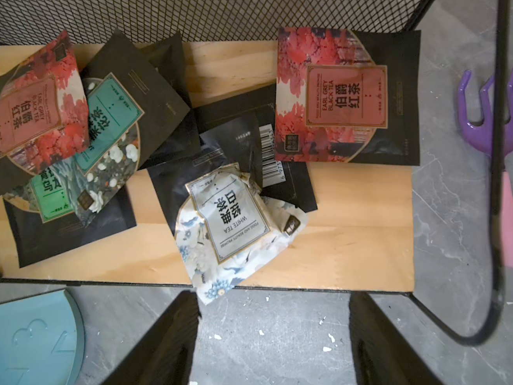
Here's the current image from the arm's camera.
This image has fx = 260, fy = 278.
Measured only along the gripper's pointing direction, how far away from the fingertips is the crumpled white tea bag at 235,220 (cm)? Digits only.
6.0
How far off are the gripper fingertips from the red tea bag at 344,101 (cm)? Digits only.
12.0
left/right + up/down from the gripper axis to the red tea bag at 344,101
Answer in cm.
4.7 right / 4.1 up
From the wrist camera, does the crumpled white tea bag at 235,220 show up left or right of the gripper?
left
